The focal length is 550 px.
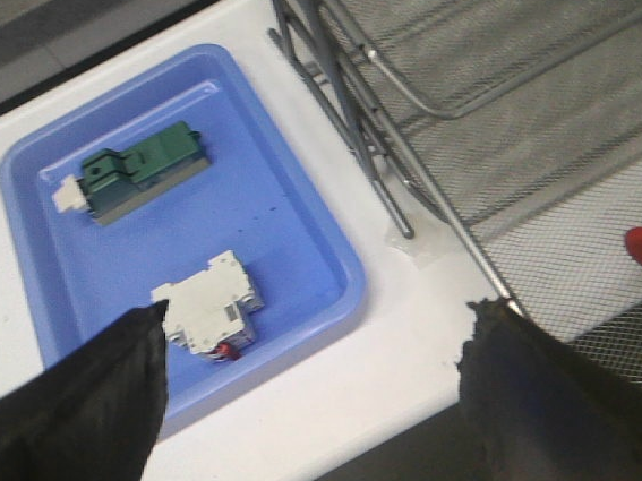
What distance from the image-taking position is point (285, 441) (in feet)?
1.36

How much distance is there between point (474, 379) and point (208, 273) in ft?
1.13

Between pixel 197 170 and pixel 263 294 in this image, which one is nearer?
pixel 263 294

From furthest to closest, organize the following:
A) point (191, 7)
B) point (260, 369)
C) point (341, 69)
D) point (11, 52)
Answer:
1. point (191, 7)
2. point (11, 52)
3. point (260, 369)
4. point (341, 69)

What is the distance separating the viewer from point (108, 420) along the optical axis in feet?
0.28

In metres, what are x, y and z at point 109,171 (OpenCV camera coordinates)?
(-0.186, -0.061, 0.483)

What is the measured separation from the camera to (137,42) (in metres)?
0.62

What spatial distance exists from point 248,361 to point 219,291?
58mm

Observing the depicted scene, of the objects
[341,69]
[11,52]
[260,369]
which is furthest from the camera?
[11,52]

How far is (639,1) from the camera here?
490 millimetres

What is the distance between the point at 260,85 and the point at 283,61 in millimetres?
36

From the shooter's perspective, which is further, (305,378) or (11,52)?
(11,52)

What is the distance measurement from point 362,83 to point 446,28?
198mm

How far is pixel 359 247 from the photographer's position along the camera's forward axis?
1.524 feet

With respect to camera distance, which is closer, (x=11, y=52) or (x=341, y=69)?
(x=341, y=69)

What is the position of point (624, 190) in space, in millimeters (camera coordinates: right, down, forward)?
(234, -39, 434)

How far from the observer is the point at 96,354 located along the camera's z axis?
0.09 metres

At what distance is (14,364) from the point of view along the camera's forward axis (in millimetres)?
483

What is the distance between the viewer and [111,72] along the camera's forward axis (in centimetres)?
60.3

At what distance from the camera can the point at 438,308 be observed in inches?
17.01

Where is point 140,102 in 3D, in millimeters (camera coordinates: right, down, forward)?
(-182, -140, 555)

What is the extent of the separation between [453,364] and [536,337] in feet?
1.10

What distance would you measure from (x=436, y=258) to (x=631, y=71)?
23.1cm
